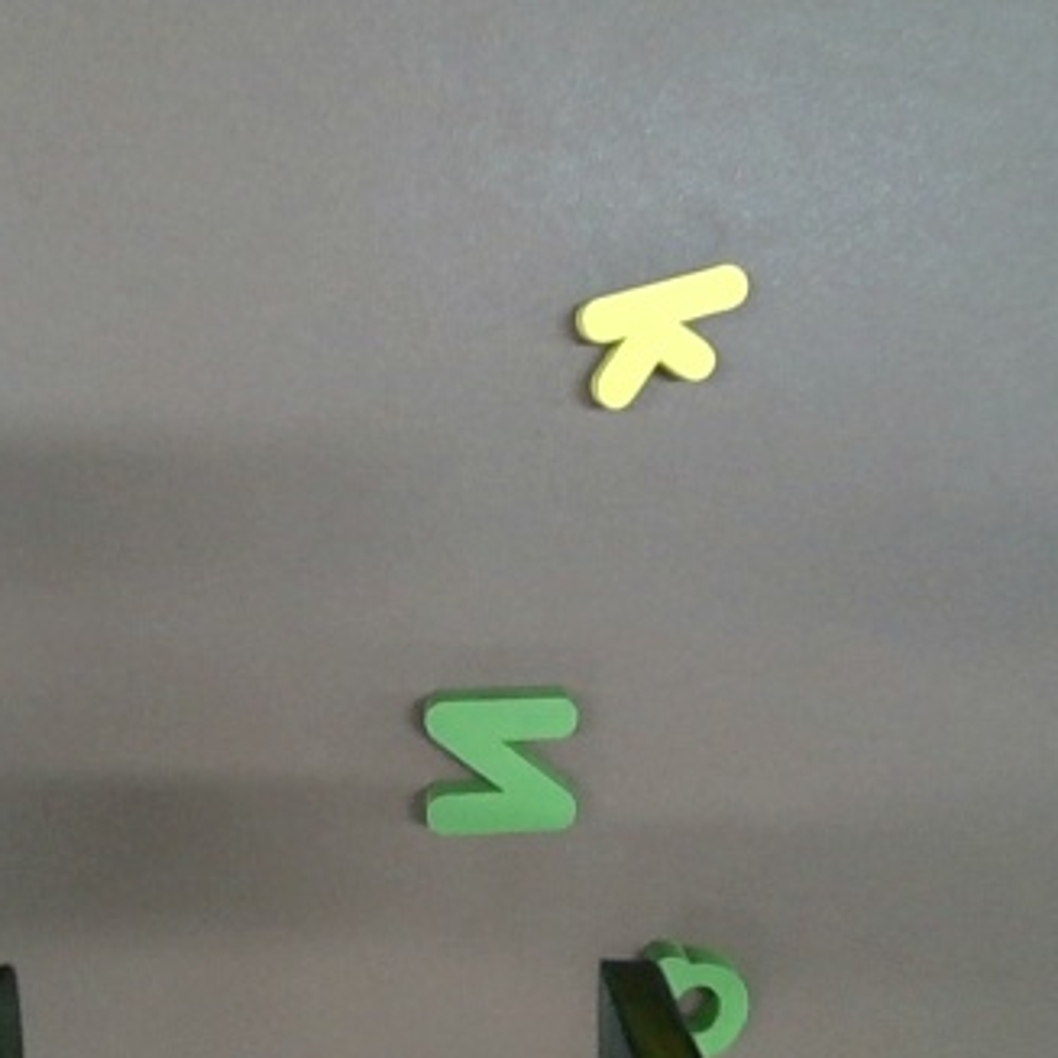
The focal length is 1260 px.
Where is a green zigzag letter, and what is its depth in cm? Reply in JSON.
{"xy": [483, 729], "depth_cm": 25.9}
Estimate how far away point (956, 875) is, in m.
0.279
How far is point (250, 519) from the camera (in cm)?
25.6
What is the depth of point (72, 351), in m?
0.247
